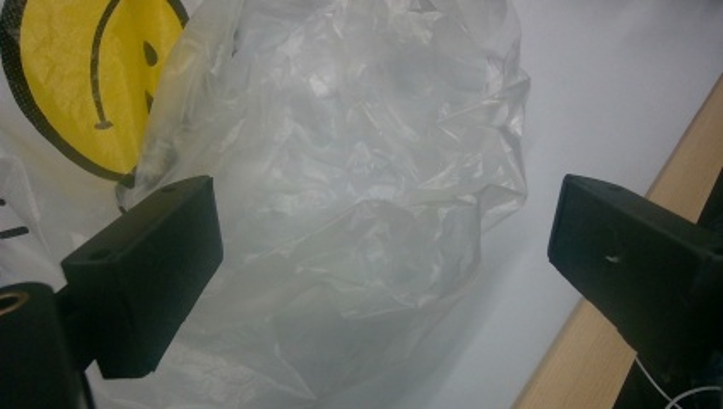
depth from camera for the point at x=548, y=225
About 8.4 inches from the camera.

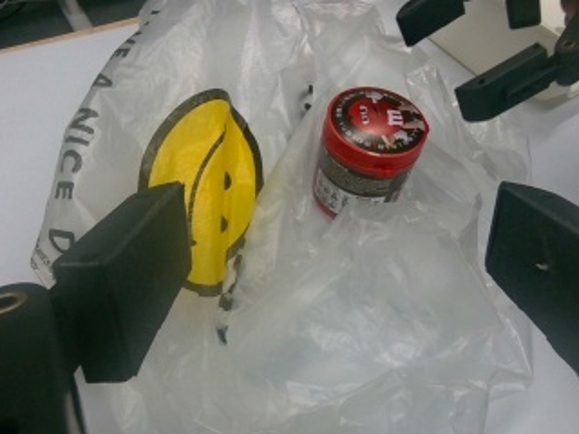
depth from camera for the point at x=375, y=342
About 8.6 inches from the camera.

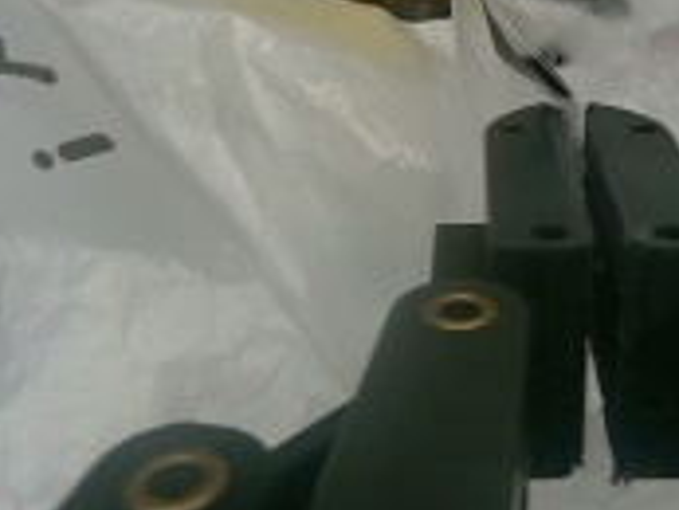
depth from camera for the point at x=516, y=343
About 2.9 inches from the camera.

